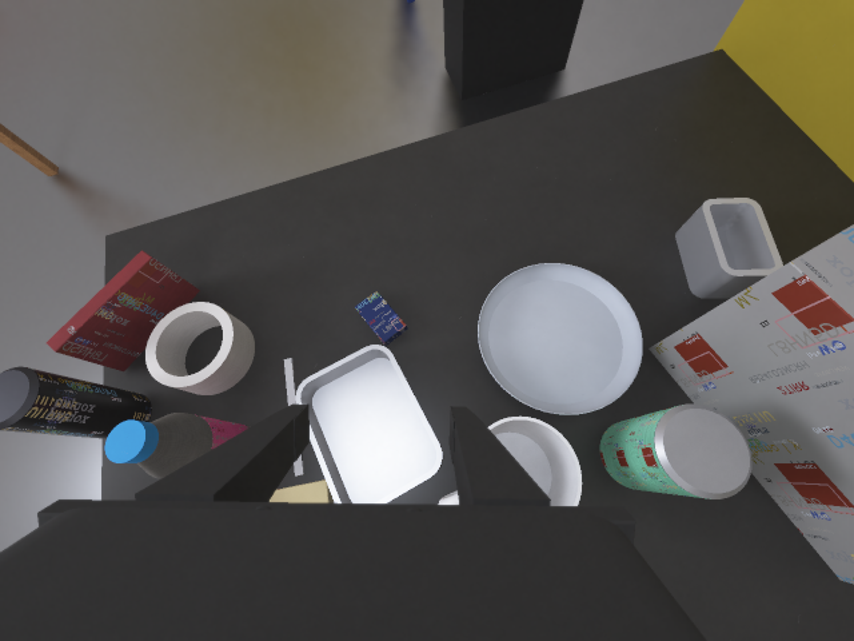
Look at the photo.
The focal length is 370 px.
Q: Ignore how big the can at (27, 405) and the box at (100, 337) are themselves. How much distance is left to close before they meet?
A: Approximately 0.03 metres
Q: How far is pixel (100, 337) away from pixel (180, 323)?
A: Approximately 0.08 metres
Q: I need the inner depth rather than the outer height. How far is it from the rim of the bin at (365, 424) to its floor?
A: Approximately 0.03 metres
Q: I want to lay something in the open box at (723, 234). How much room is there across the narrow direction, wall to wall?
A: Approximately 0.05 metres
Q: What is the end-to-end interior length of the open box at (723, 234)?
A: Approximately 0.08 metres
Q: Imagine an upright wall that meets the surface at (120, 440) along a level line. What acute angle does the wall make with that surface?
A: Approximately 90°
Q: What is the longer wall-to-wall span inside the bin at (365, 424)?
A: Approximately 0.14 metres
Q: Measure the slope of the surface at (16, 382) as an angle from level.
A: Approximately 0°
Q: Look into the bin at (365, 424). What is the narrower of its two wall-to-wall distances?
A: Approximately 0.10 metres
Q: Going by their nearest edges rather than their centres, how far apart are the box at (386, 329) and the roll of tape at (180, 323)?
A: Approximately 0.13 metres
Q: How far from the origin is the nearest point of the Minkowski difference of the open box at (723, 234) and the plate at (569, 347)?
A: Approximately 0.09 metres
